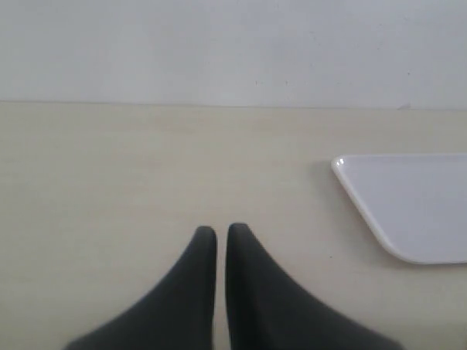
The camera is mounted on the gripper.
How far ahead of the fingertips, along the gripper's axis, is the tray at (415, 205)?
29.7 centimetres ahead.
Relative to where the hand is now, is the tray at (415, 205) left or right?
Right, that's it.
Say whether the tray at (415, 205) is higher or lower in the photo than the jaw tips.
In the photo, the tray at (415, 205) appears higher than the jaw tips.
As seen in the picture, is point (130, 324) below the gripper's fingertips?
Yes.
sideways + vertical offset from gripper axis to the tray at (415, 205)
Move the gripper 22.1 centimetres right and 12.2 centimetres down.
